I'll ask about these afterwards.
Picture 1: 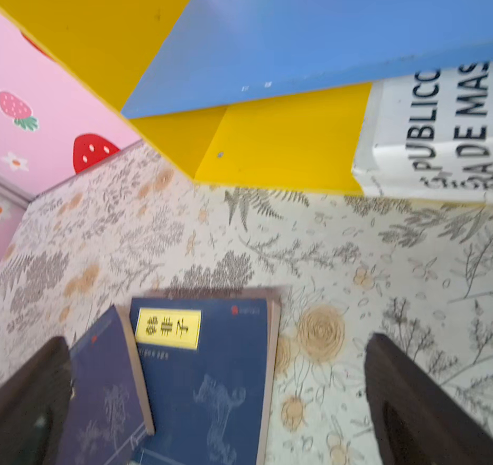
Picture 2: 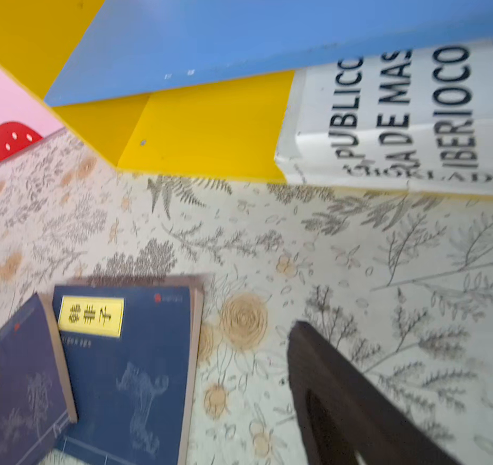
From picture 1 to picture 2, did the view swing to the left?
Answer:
No
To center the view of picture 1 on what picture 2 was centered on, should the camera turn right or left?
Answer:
Right
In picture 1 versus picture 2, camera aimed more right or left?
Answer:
Left
